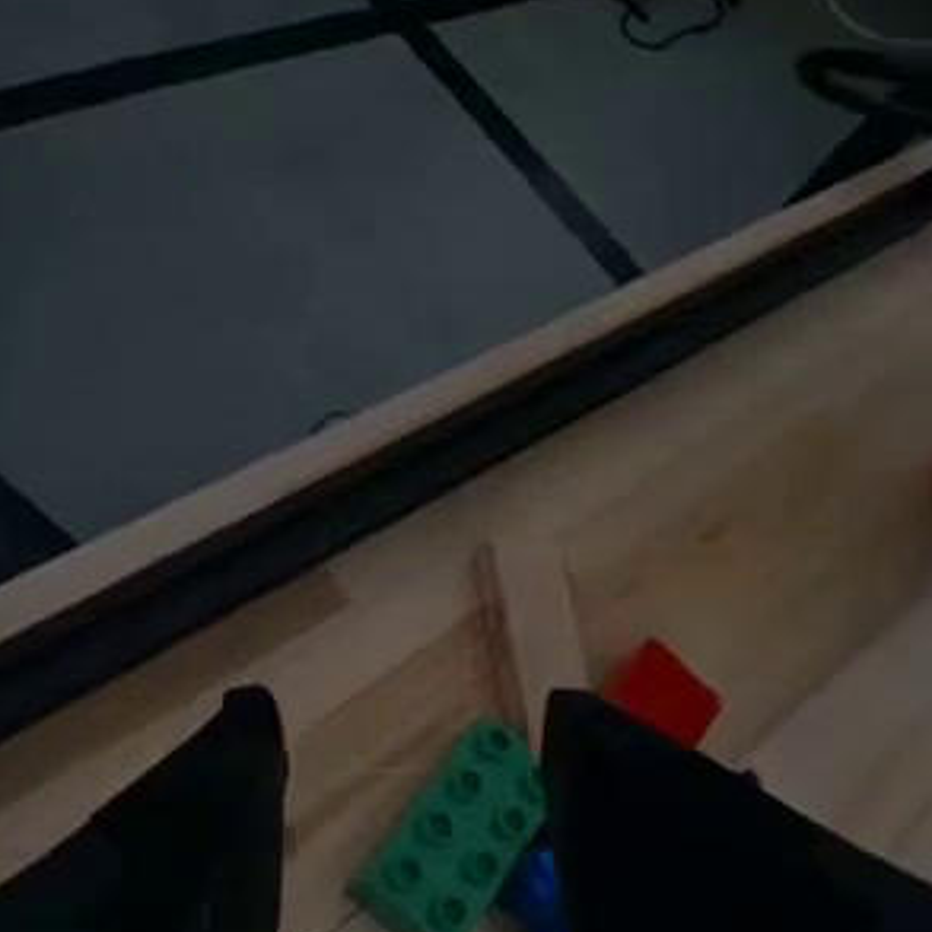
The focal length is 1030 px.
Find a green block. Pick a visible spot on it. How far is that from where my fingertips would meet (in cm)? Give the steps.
Where the fingertips would meet: at (427, 749), depth ≈ 11.0 cm
Green block: at (427, 889), depth ≈ 27.5 cm
Ahead = object depth - fingertip depth = 27.5 - 11.0 = 16.5 cm
Right of the fingertips ≈ 1.6 cm
Down from the fingertips ≈ 6.6 cm
Distance = √(ahead² + right² + down²) = √(16.5² + 1.6² + 6.6²) = 17.8 cm
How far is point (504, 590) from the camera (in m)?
0.334
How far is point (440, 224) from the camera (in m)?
1.644
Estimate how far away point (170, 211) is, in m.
1.505
